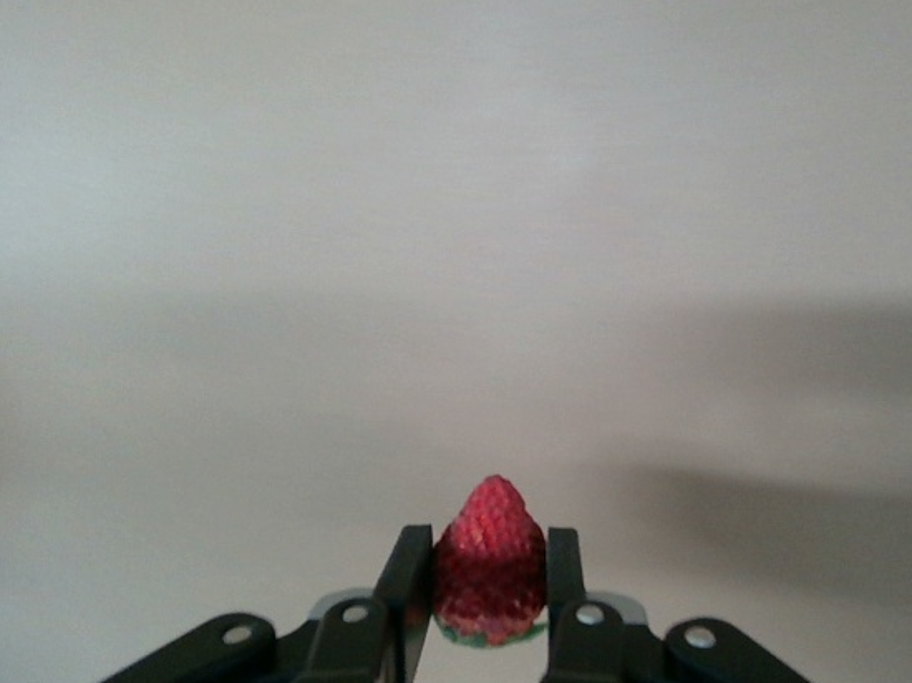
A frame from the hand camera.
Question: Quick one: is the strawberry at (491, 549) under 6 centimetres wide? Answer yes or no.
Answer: yes

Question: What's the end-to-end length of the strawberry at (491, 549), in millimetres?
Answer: approximately 38 millimetres

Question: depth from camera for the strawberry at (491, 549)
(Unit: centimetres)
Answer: approximately 14.5 centimetres

